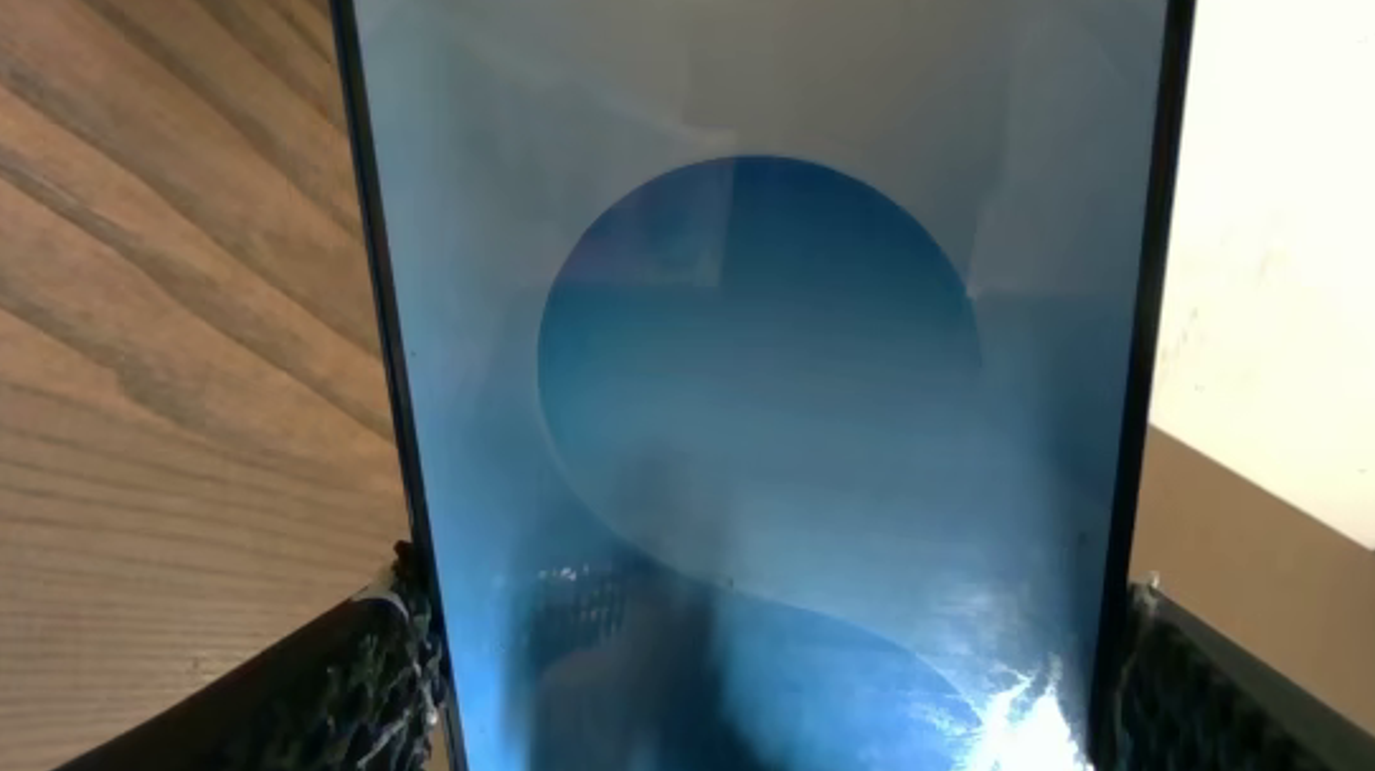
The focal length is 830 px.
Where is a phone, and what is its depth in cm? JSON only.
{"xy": [764, 117], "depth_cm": 7.3}
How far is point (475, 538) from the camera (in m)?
0.087
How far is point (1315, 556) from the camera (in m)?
0.737
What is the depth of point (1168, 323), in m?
0.638
